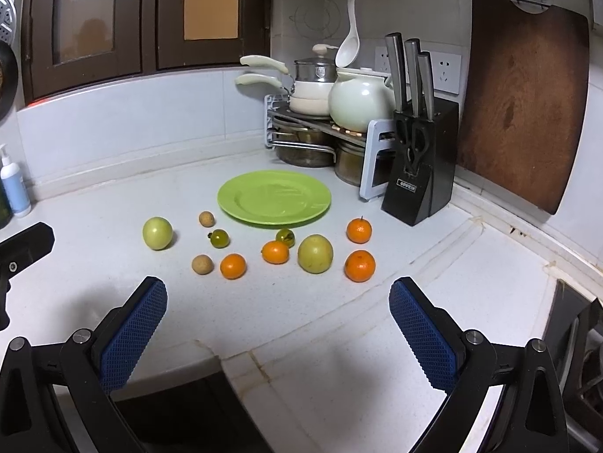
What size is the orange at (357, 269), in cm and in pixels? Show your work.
Physical size ≈ 4.3 cm
Edges: (351, 280), (369, 252)
Size in the image = sqrt((369 - 351)^2 + (280 - 252)^2) = 33 px
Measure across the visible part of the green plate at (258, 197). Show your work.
Physical size ≈ 21.9 cm
Edges: (217, 195), (330, 200)
Size in the image = sqrt((330 - 217)^2 + (200 - 195)^2) = 113 px
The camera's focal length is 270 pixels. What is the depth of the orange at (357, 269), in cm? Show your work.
Distance from the camera = focal length * physical size / size in the image = 270 * 4.3 / 33 = 35.2 cm
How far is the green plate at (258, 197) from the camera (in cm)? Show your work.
Distance from the camera = focal length * physical size / size in the image = 270 * 21.9 / 113 = 52.3 cm
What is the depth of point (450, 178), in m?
0.481
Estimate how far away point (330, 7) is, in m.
0.611
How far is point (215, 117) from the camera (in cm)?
73.0
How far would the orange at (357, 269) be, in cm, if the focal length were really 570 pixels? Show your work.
Distance from the camera = focal length * physical size / size in the image = 570 * 4.3 / 33 = 74.3 cm
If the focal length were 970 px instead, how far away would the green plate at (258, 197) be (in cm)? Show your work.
Distance from the camera = focal length * physical size / size in the image = 970 * 21.9 / 113 = 188.0 cm
